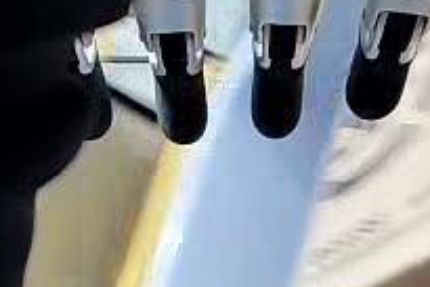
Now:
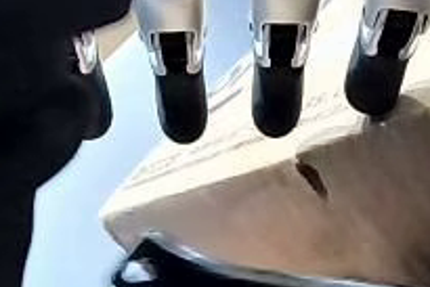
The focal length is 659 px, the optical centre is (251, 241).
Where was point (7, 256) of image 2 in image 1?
on the gripper
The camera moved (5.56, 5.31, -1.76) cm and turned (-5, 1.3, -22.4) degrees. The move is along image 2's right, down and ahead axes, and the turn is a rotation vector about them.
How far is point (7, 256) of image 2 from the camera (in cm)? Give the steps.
Match in image 1: it moves with the camera, so can't triangulate
Depth ≈ 6.6 cm
